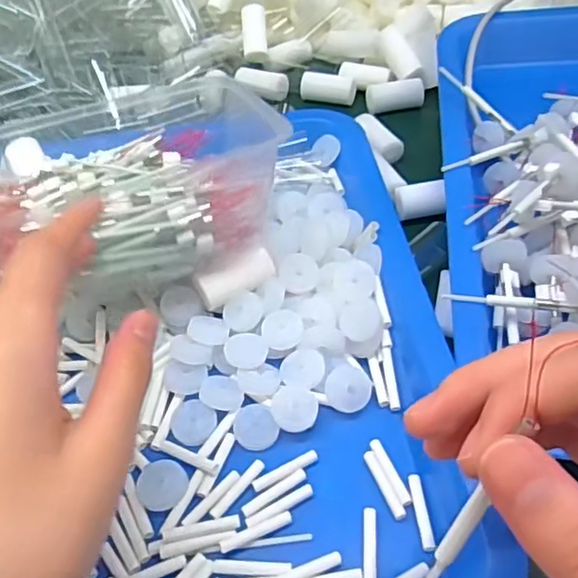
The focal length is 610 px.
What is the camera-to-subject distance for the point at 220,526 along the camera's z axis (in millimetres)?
244

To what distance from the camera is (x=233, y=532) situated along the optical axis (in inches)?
9.52

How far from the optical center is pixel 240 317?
0.306 m

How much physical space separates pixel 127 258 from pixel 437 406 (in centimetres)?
17.3

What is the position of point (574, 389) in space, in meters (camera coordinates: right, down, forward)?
(0.066, 0.023, 0.140)

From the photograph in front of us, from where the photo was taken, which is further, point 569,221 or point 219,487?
point 569,221

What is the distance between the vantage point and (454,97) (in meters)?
0.372

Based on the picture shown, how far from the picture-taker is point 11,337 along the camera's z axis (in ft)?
0.570

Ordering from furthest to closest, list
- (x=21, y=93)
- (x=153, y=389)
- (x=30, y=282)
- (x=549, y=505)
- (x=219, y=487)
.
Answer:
(x=21, y=93)
(x=153, y=389)
(x=219, y=487)
(x=30, y=282)
(x=549, y=505)

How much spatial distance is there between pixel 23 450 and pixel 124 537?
0.102m

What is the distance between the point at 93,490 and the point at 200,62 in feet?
1.404

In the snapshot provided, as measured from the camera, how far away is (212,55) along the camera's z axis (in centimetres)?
52.3

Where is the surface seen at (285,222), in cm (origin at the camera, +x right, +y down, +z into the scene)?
(-0.2, -3.8, 35.3)

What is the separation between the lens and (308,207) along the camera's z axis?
0.356 meters

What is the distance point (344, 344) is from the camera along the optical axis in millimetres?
294

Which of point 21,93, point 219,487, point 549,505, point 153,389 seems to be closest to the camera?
point 549,505

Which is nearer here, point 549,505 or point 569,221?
point 549,505

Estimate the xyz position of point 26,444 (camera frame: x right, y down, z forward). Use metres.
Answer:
(-0.069, 0.041, 0.161)

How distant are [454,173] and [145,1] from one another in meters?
0.338

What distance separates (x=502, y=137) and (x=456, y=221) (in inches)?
3.16

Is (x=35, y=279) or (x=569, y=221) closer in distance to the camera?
(x=35, y=279)

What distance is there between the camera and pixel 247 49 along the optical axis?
501 millimetres

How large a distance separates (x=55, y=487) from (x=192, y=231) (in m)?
0.152
